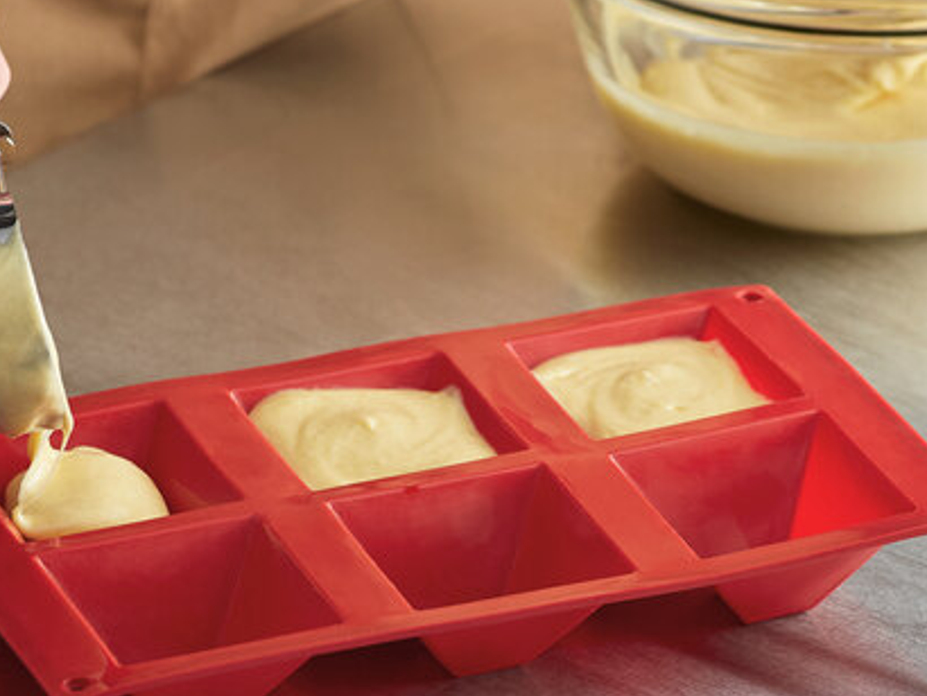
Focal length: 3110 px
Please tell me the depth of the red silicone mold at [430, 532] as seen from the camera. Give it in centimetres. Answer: Looks like 90.9 cm.
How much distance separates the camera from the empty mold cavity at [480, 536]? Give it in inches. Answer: Roughly 36.1 in.
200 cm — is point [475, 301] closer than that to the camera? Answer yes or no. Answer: Yes.
